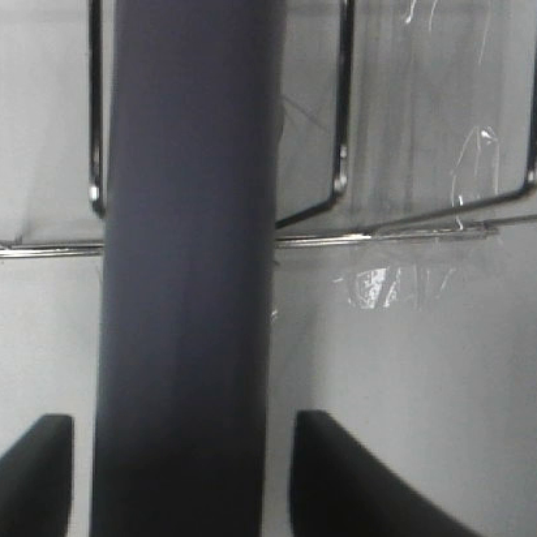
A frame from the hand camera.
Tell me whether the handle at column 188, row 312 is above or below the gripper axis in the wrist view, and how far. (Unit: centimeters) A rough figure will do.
3 centimetres up
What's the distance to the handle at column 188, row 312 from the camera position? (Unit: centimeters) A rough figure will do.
About 10 centimetres
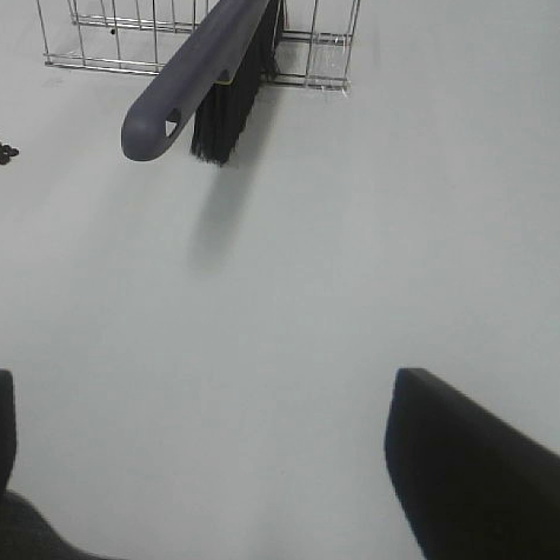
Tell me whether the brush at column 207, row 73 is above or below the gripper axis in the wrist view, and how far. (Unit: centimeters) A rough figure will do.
5 centimetres up
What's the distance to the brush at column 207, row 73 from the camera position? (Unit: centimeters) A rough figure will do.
About 40 centimetres
